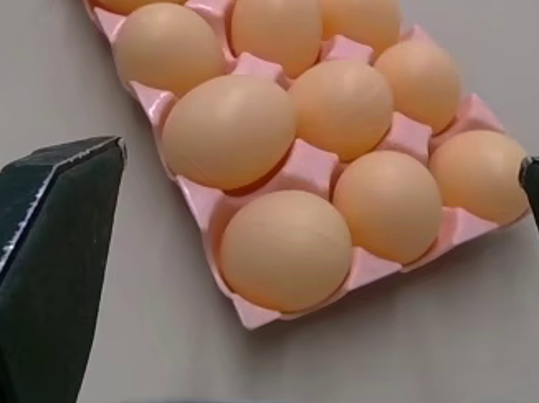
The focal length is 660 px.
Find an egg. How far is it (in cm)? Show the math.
Location: (285, 255)
Endpoints: (219, 251), (351, 251)
Span in pixels = 351 - 219 = 132 px
True span ~ 4.2 cm
Distance = focal length * true span / span in pixels = 660 * 4.2 / 132 = 21.0 cm
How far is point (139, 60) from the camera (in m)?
0.245
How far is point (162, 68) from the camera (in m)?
0.245
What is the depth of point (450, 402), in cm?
21.1
